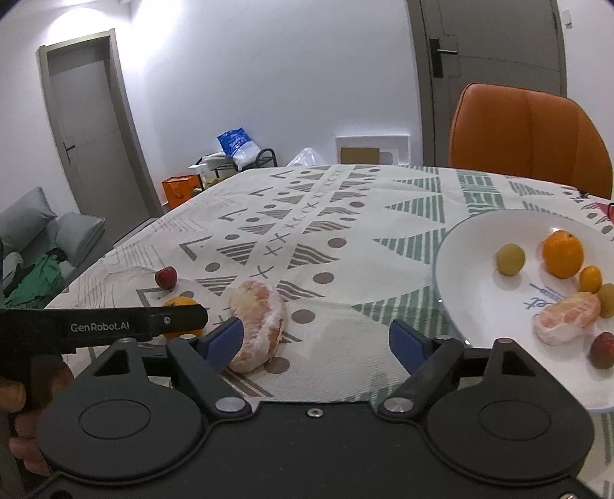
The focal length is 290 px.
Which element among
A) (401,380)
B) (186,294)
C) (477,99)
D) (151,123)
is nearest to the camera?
(401,380)

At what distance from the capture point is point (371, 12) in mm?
1147

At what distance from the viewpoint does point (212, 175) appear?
6.693ft

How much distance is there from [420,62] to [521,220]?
1.472m

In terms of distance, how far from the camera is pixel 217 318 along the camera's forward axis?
22.9 cm

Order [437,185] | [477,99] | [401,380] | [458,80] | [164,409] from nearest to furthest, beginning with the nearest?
1. [164,409]
2. [401,380]
3. [437,185]
4. [477,99]
5. [458,80]

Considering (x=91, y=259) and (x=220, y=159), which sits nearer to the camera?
(x=91, y=259)

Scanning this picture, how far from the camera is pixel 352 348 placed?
184 millimetres

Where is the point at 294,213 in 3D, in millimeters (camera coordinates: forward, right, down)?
(368, -27, -51)

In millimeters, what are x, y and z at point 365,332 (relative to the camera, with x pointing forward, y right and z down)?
(192, 35, 55)

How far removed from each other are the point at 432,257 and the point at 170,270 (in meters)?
0.258

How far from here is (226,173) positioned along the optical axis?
2.028 metres

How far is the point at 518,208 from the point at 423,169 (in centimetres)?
18.6

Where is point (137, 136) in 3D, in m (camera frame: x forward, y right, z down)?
(2.151, -1.673, -1.105)

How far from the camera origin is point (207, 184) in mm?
2124

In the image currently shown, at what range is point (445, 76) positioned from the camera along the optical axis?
3.976 ft

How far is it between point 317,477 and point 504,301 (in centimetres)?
20.4

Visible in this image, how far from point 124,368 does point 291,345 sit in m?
0.134

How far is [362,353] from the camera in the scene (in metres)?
0.178

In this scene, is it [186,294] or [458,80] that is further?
[458,80]

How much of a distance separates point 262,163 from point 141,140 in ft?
4.647

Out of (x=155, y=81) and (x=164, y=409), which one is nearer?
(x=164, y=409)

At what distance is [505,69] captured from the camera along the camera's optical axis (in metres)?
1.024
